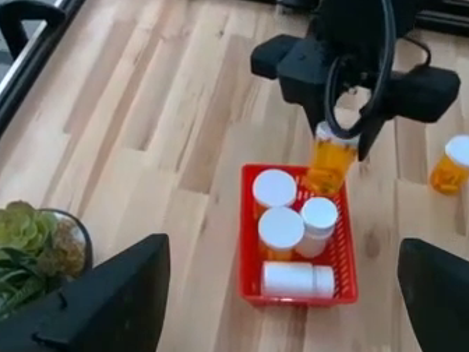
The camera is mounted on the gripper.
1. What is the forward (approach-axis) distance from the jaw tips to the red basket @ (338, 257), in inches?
12.7
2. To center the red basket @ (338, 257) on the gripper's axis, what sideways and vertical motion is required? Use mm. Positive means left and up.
[-81, -179]
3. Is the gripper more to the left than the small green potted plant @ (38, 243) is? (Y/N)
N
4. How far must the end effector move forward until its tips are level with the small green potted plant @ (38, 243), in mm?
271
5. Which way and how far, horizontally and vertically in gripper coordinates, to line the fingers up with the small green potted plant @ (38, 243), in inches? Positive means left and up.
[8.0, -5.4]
